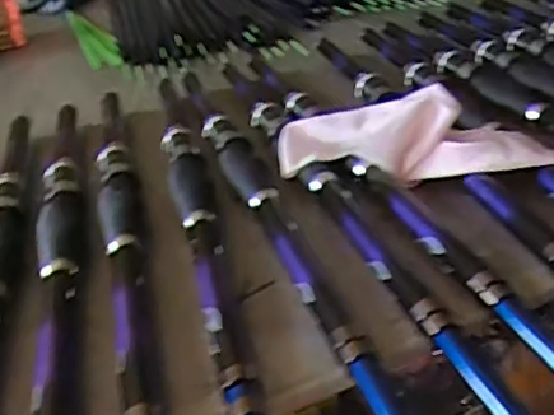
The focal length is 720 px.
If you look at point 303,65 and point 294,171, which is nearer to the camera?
point 294,171

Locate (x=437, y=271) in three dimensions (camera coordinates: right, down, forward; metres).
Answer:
(0.093, 0.037, 0.411)

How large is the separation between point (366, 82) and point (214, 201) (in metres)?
0.251

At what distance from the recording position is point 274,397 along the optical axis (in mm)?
354

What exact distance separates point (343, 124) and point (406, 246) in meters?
0.129

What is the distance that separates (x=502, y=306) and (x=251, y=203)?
0.677 ft

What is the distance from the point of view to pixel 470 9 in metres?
0.979

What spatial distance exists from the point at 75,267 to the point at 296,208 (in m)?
0.155

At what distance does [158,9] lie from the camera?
1.117 meters

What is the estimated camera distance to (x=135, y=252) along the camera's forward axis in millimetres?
479

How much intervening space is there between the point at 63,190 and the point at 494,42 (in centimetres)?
50.1

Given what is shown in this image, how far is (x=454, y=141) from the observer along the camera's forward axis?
505 millimetres

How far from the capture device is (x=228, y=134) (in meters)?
0.616

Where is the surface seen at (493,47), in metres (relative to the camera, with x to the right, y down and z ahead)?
(0.241, -0.178, 0.785)

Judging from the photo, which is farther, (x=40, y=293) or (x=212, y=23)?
(x=212, y=23)

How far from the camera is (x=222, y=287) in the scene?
42.7 cm

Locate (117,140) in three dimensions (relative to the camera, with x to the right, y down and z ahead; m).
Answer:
(-0.145, -0.061, 0.662)

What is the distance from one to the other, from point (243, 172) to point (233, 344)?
0.210 metres

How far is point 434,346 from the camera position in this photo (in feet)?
1.173

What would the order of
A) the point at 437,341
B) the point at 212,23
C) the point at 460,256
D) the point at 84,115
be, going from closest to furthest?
the point at 437,341
the point at 460,256
the point at 84,115
the point at 212,23

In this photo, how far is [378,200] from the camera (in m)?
0.495

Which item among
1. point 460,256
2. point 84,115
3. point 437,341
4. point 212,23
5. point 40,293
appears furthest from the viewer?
point 212,23

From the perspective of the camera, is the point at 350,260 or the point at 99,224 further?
the point at 99,224
